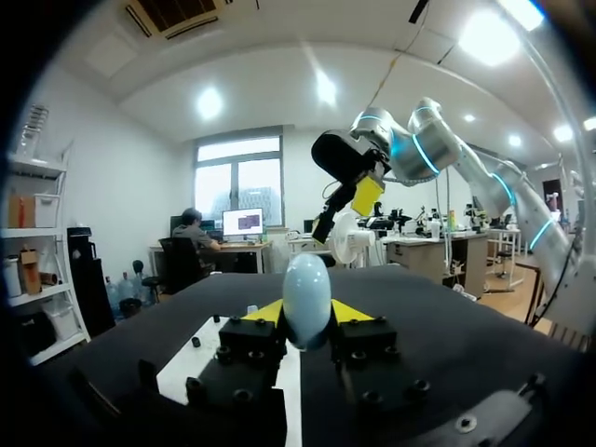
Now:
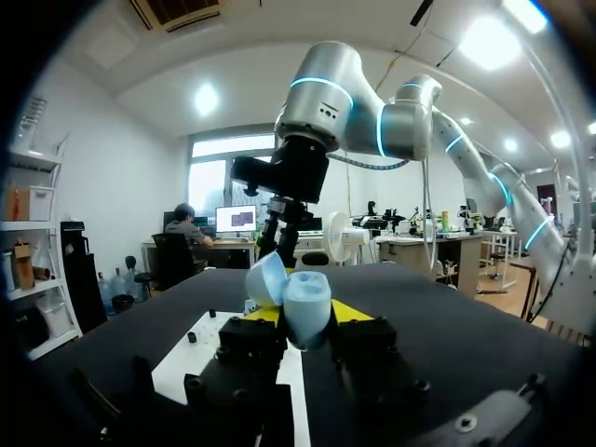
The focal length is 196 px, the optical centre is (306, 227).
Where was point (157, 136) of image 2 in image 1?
[162, 141]
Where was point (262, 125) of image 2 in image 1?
[267, 128]
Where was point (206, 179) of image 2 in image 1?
[212, 182]
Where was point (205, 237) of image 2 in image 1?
[212, 242]
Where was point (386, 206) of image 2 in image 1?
[392, 206]
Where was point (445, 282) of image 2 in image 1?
[452, 282]
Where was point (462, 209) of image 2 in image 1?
[468, 207]
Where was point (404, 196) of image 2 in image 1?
[409, 195]
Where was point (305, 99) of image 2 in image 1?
moved
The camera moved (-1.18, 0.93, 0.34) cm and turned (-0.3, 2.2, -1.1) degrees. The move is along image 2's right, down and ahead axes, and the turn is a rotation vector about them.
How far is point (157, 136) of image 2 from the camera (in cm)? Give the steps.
Same point in image 1: (162, 141)
Lens distortion: too large to triangulate
Depth ≈ 206.4 cm
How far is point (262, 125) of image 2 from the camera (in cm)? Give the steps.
Same point in image 1: (267, 128)
Lens distortion: too large to triangulate
Depth ≈ 275.1 cm
